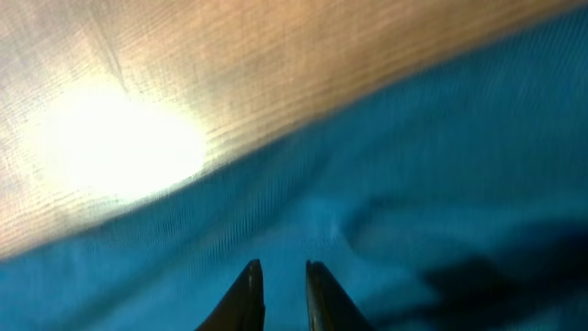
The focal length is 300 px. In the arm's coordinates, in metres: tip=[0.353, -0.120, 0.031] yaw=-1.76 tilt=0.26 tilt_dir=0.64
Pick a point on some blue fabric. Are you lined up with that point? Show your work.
Blue fabric: pixel (424, 191)
Going straight down, the gripper lands at: (309, 218)
Gap right in the picture ≈ 0.047 m
Gap up in the picture ≈ 0.017 m
Picture right, in the arm's axes = (cos(yaw), sin(yaw)) = (cos(-1.76), sin(-1.76)) = (-0.188, -0.982)
Picture up, in the arm's axes = (-sin(yaw), cos(yaw)) = (0.982, -0.188)
Move = gap right × picture right + gap up × picture up = 0.047 × (-0.188, -0.982) + 0.017 × (0.982, -0.188) = (0.008, -0.049) m
Target = tip + move = (0.353, -0.120) + (0.008, -0.049) = (0.361, -0.169) m
Distance to move = √(0.008² + (-0.049)²) = 0.050 m
Lined up (within 0.02 m)? 0.050 ≥ 0.02, so no
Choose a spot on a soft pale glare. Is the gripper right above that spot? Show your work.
Soft pale glare: pixel (123, 147)
Going straight down, the gripper lands at: (309, 218)
Gap right in the picture ≈ -0.096 m
Gap up in the picture ≈ 0.027 m
Picture right, in the arm's axes = (cos(yaw), sin(yaw)) = (cos(-1.76), sin(-1.76)) = (-0.188, -0.982)
Picture up, in the arm's axes = (-sin(yaw), cos(yaw)) = (0.982, -0.188)
Move = gap right × picture right + gap up × picture up = -0.096 × (-0.188, -0.982) + 0.027 × (0.982, -0.188) = (0.045, 0.089) m
Target = tip + move = (0.353, -0.120) + (0.045, 0.089) = (0.398, -0.031) m
Distance to move = √(0.045² + 0.089²) = 0.100 m
Lined up (within 0.02 m)? 0.100 ≥ 0.02, so no
